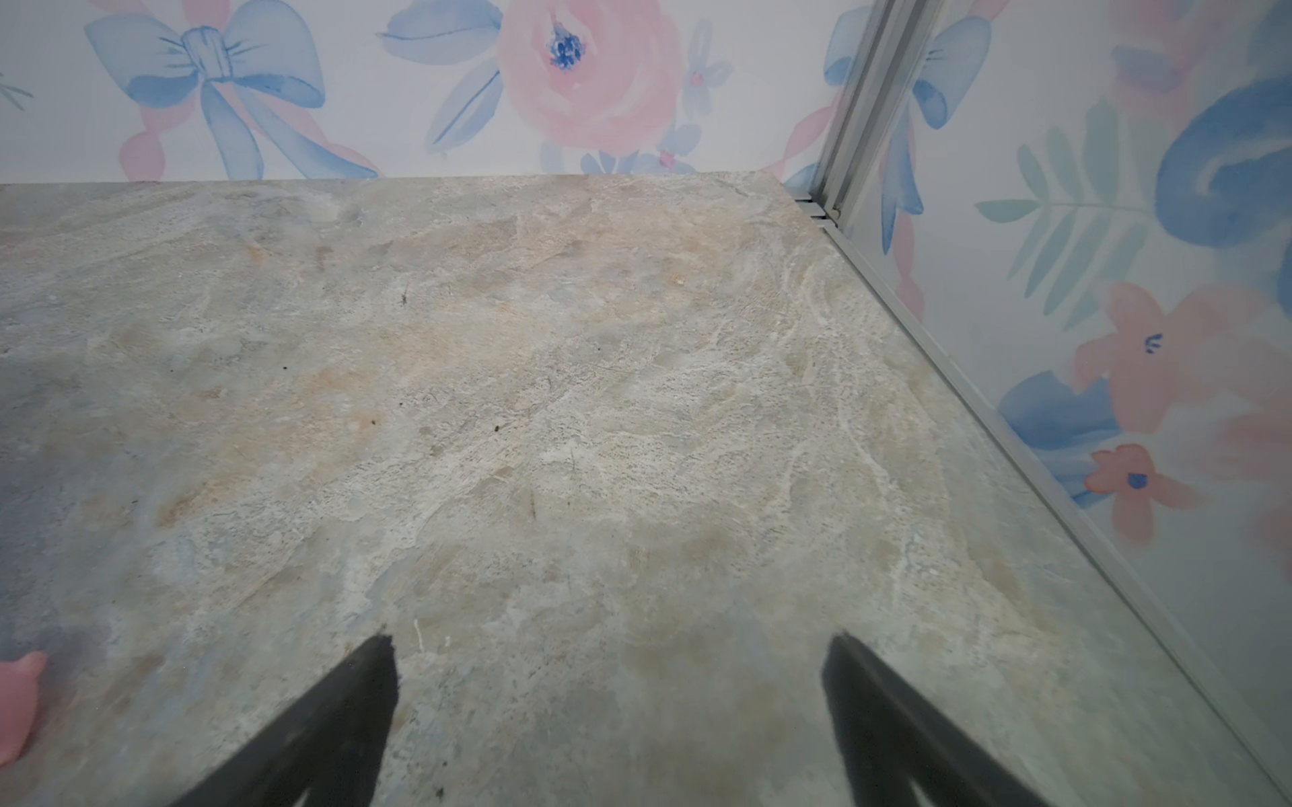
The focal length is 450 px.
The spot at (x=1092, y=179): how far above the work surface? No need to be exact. 79 millimetres
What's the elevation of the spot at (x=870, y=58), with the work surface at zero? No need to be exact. 86 millimetres
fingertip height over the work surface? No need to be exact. 74 millimetres
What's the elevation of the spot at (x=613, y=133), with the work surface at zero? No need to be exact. 26 millimetres
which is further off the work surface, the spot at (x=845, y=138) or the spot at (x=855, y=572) the spot at (x=845, y=138)
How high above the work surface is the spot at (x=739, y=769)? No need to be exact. 0 millimetres
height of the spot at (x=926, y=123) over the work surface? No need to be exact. 60 millimetres
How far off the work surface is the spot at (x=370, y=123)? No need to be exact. 33 millimetres
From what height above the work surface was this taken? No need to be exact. 178 millimetres
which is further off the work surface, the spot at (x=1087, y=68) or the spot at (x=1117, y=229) the spot at (x=1087, y=68)
